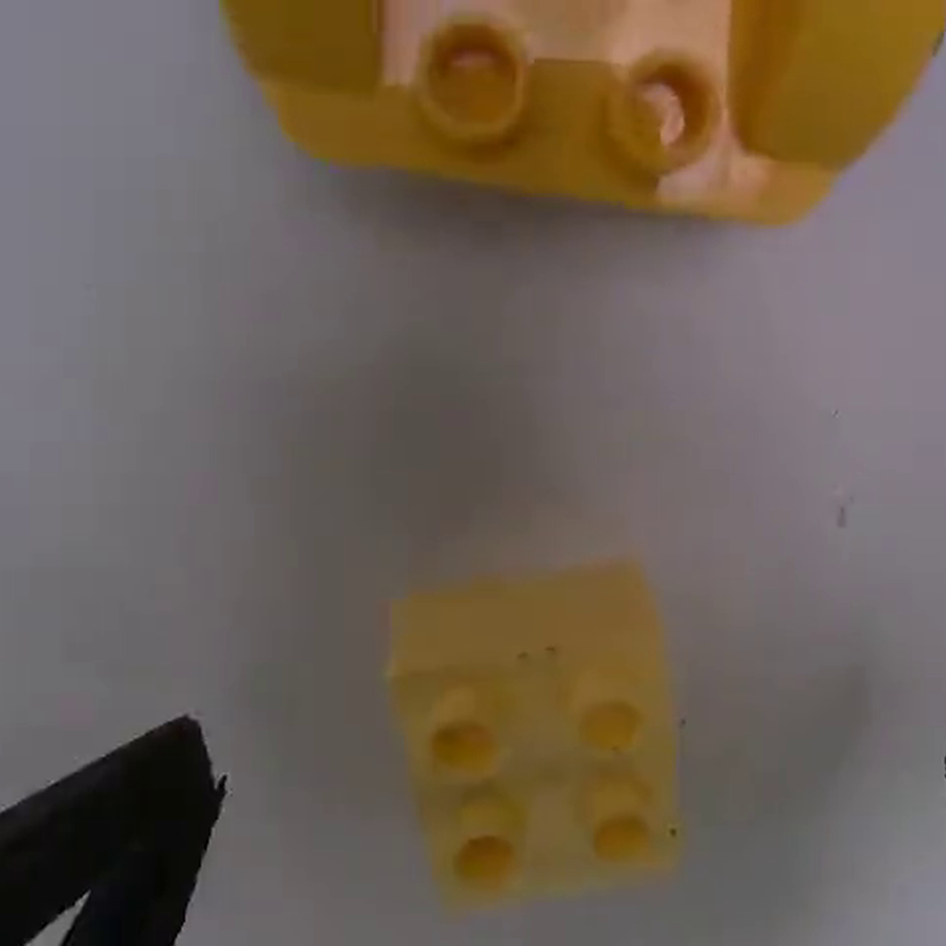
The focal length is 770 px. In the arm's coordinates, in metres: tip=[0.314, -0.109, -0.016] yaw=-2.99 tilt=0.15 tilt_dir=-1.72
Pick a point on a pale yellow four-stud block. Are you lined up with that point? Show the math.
Pale yellow four-stud block: pixel (539, 742)
Spot straight below the gripper: (586, 759)
Gap right in the image ~ -0.006 m
Gap up in the image ~ 0.007 m
Image right, in the arm's axes = (cos(yaw), sin(yaw)) = (cos(-2.99), sin(-2.99)) = (-0.989, -0.151)
Image up, in the arm's axes = (-sin(yaw), cos(yaw)) = (0.151, -0.989)
Move = gap right * image right + gap up * image up = -0.006 * (-0.989, -0.151) + 0.007 * (0.151, -0.989) = (0.007, -0.006) m
Target = tip + move = (0.314, -0.109) + (0.007, -0.006) = (0.321, -0.115) m
Distance to move = sqrt(0.007**2 + (-0.006)**2) = 0.009 m
Lined up (within 0.02 m)? 0.009 < 0.02, so yes
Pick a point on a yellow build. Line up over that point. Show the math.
Yellow build: pixel (606, 129)
Spot straight below the gripper: (586, 759)
Gap right in the image ~ 0.002 m
Gap up in the image ~ 0.072 m
Image right, in the arm's axes = (cos(yaw), sin(yaw)) = (cos(-2.99), sin(-2.99)) = (-0.989, -0.151)
Image up, in the arm's axes = (-sin(yaw), cos(yaw)) = (0.151, -0.989)
Move = gap right * image right + gap up * image up = 0.002 * (-0.989, -0.151) + 0.072 * (0.151, -0.989) = (0.009, -0.072) m
Target = tip + move = (0.314, -0.109) + (0.009, -0.072) = (0.323, -0.181) m
Distance to move = sqrt(0.009**2 + (-0.072)**2) = 0.073 m
Lined up already (within 0.02 m)? 0.073 >= 0.02, so no
